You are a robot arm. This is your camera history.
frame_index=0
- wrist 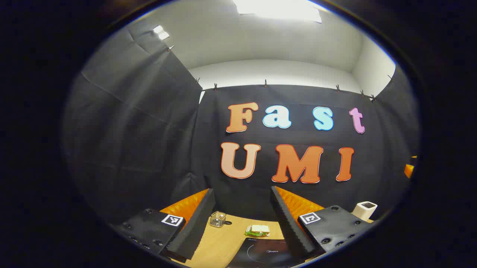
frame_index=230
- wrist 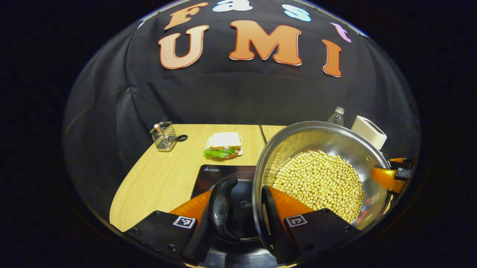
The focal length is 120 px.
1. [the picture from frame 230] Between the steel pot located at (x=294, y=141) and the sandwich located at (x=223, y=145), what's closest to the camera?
steel pot
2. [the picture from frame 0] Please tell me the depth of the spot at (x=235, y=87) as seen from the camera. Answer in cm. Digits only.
121.4
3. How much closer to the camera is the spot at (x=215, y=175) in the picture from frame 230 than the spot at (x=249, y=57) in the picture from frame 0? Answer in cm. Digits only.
156.1
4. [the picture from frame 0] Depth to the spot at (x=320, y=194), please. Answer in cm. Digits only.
62.0
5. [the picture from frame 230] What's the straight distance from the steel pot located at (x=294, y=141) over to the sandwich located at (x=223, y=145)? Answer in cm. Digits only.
25.3
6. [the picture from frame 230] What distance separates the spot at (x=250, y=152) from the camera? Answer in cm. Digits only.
40.4
